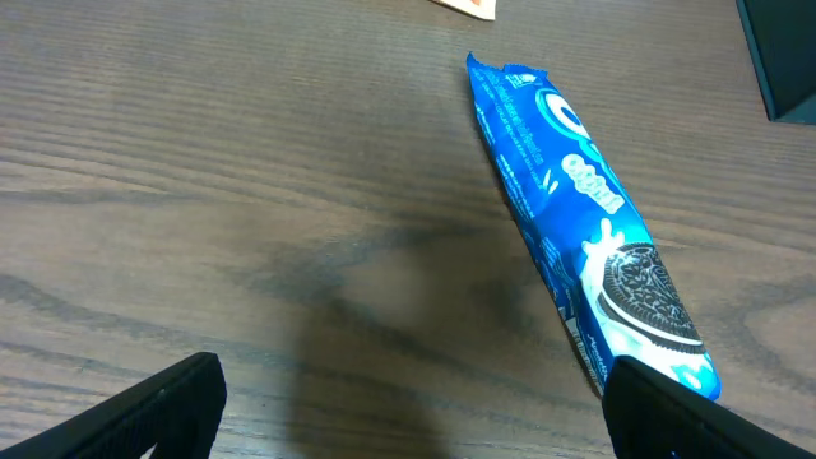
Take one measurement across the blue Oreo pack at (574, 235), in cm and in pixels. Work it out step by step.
Actual span ≈ 4.7 cm
Endpoints: (534, 256), (634, 206)
Apparent span = √((634 − 534)² + (256 − 206)²) = 112 px
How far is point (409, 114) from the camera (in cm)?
23.2
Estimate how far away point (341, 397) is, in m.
0.178
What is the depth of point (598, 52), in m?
0.254
